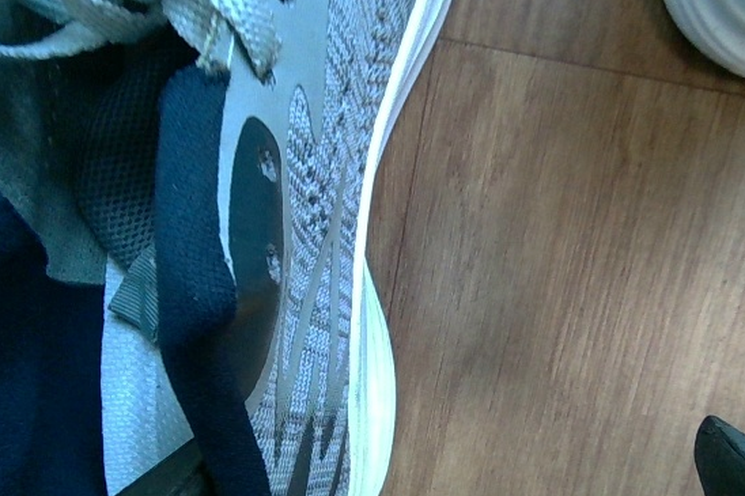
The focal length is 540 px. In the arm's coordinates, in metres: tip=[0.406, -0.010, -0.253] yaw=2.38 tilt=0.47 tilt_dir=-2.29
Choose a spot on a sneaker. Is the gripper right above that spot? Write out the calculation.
Sneaker: at (219, 152)
Where the gripper would land: (455, 365)
Gap right in the image ≈ -0.032 m
Gap up in the image ≈ 0.042 m
Image right, in the arm's axes = (cos(yaw), sin(yaw)) = (cos(2.38), sin(2.38)) = (-0.724, 0.690)
Image up, in the arm's axes = (-sin(yaw), cos(yaw)) = (-0.690, -0.724)
Move = gap right × image right + gap up × image up = -0.032 × (-0.724, 0.690) + 0.042 × (-0.690, -0.724) = (-0.006, -0.052) m
New position = tip + move = (0.406, -0.010) + (-0.006, -0.052) = (0.400, -0.062) m
Distance to move = √((-0.006)² + (-0.052)²) = 0.052 m
Lined up (within 0.02 m)? 0.052 ≥ 0.02, so no
